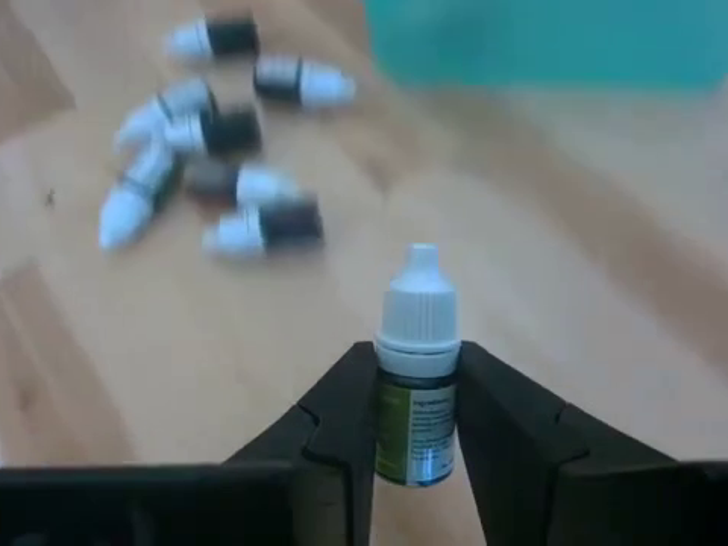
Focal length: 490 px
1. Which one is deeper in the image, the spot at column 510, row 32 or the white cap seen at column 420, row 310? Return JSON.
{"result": "spot at column 510, row 32"}
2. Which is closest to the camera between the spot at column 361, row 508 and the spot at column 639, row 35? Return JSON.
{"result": "spot at column 361, row 508"}
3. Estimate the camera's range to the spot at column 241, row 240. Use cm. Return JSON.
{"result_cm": 19.5}
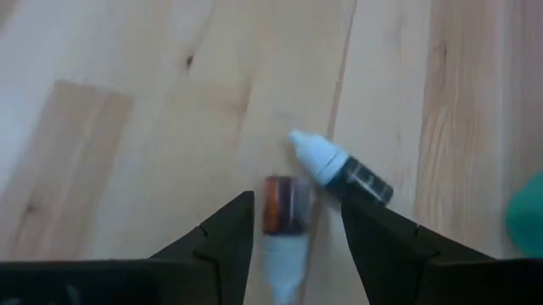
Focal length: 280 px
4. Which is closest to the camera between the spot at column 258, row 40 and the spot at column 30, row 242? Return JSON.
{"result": "spot at column 30, row 242"}
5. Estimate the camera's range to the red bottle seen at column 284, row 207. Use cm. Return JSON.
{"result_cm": 11.4}
